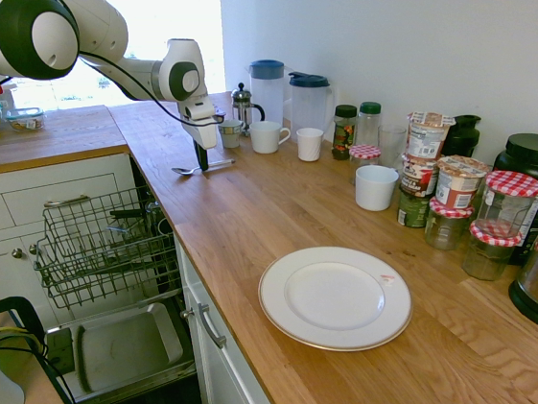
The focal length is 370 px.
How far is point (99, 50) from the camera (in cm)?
62.1
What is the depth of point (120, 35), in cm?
63.4
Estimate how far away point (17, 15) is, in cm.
43.8
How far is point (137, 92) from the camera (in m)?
0.863
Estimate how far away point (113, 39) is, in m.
0.625
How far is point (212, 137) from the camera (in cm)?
95.1
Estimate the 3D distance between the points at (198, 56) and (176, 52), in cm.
6.1
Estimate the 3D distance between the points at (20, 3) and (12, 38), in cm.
4.3
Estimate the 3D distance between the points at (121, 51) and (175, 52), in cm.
21.9
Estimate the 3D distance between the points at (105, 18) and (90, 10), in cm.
3.0
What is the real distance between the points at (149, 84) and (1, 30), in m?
0.410
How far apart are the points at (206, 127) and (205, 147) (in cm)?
5.2
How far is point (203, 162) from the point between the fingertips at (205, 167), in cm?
2.6
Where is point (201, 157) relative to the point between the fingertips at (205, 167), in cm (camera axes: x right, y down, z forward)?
-0.4, -2.1, -3.8
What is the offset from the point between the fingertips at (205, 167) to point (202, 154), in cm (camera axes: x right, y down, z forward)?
0.0, -3.1, -4.5
